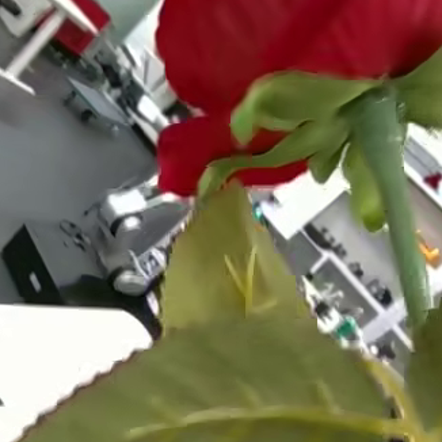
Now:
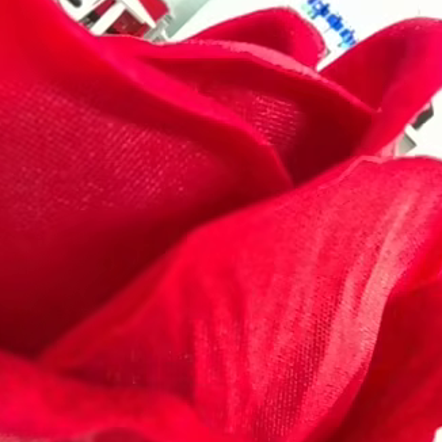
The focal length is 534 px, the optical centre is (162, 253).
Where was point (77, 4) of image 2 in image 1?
[17, 14]
